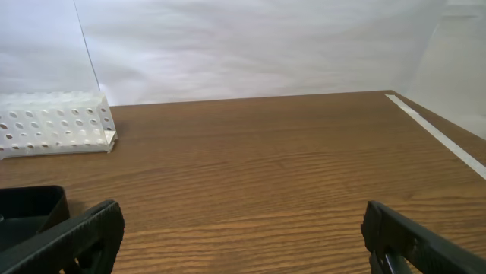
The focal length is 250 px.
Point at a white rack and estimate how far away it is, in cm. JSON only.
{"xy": [55, 122], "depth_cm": 39.7}
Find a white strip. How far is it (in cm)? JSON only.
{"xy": [471, 162], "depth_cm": 42.4}
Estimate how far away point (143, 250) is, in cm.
27.5
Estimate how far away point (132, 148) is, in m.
0.444
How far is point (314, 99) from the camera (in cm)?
64.5
